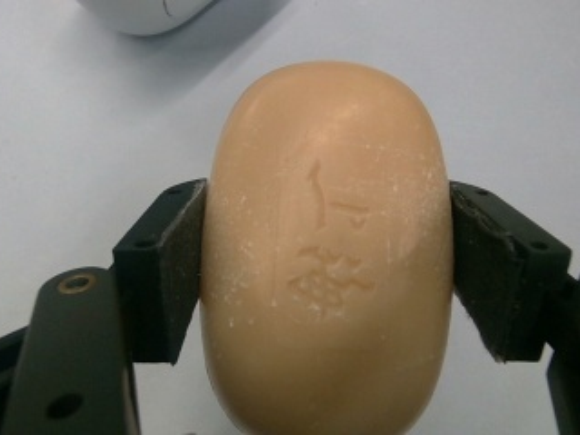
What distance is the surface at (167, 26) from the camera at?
I'd estimate 20.3 centimeters.
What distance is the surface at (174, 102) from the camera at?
I'd estimate 21.5 centimeters.
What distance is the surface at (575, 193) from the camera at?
I'd estimate 19.6 centimeters.
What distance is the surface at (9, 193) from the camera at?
I'd estimate 20.2 centimeters.
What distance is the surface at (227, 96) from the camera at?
I'd estimate 21.5 centimeters.
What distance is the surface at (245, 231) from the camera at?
I'd estimate 8.7 centimeters.
